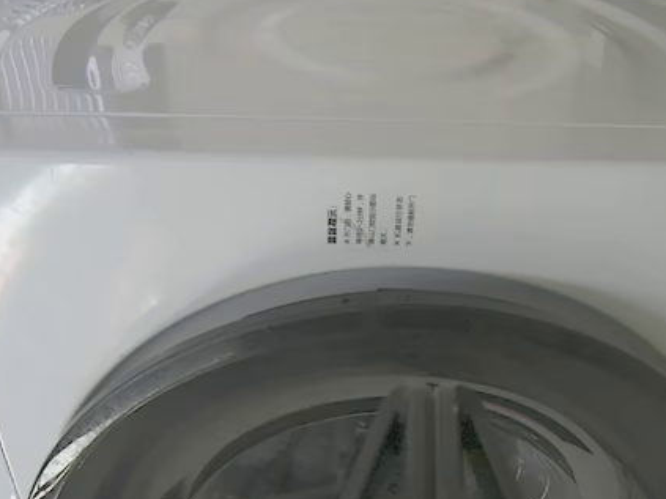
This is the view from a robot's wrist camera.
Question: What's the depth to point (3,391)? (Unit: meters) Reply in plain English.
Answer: Roughly 0.457 meters.

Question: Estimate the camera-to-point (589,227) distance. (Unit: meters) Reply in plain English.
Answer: I'd say 0.389 meters.

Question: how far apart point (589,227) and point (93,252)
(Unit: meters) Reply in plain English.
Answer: It's about 0.256 meters.

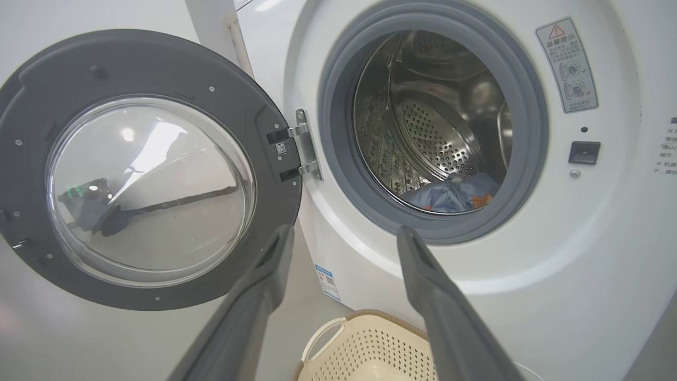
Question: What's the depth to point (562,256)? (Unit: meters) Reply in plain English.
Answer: Roughly 0.278 meters.

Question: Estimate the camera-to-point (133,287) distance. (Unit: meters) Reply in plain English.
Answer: I'd say 0.404 meters.

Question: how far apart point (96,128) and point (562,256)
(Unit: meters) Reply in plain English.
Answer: It's about 0.588 meters.

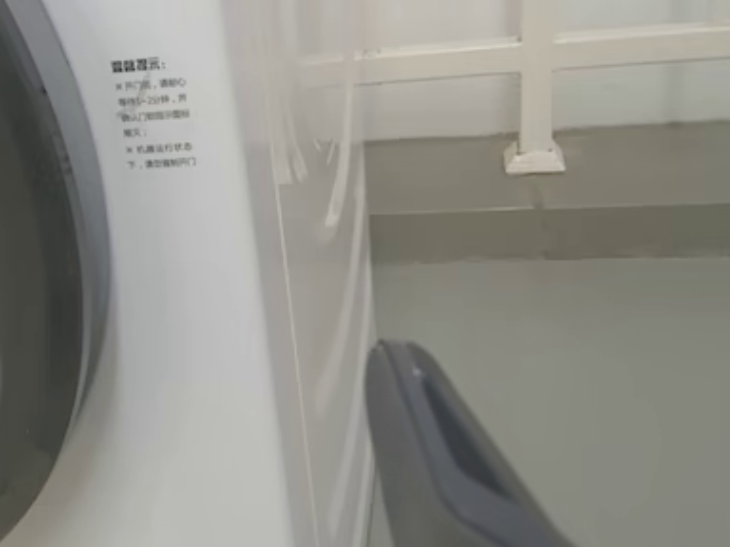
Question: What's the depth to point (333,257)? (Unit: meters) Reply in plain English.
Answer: Roughly 0.581 meters.

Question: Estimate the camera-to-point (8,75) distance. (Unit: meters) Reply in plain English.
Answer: I'd say 0.309 meters.

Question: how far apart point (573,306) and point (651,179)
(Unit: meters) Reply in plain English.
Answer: It's about 0.204 meters.

